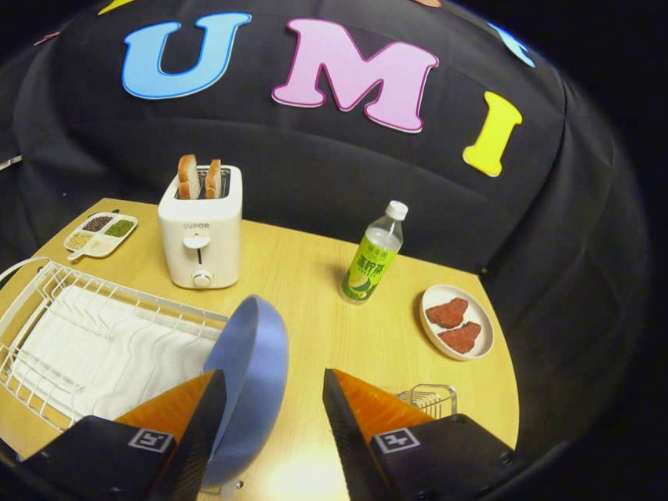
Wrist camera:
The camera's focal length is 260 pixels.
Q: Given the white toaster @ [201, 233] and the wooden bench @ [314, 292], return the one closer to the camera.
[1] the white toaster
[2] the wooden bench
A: [1] the white toaster
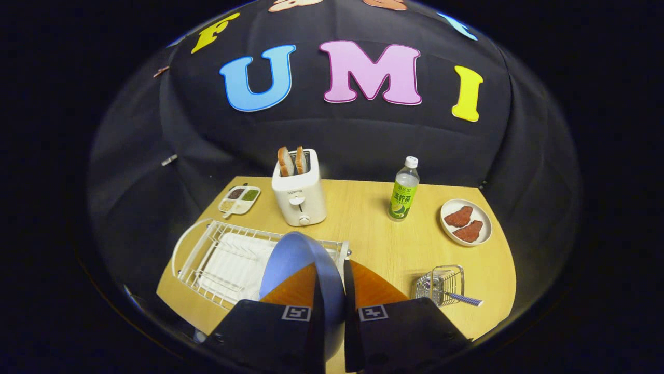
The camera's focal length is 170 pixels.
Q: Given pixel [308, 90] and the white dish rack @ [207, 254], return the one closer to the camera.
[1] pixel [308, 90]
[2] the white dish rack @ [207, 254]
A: [2] the white dish rack @ [207, 254]
